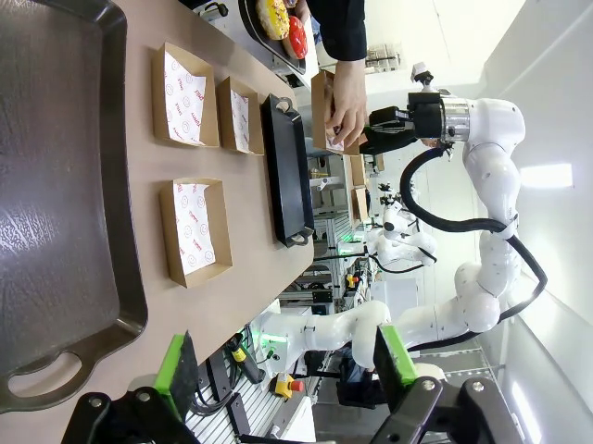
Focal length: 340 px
the camera and the surface at [580, 174] less than 400 cm apart? Write 1 for yes and 0 for no. 1
Find the distance between the surface at [583, 252] and the camera. Measure in cm. Number only. 189
Tell me the distance from the viewpoint to the surface at [144, 109]. Measure in cm. Number only. 39
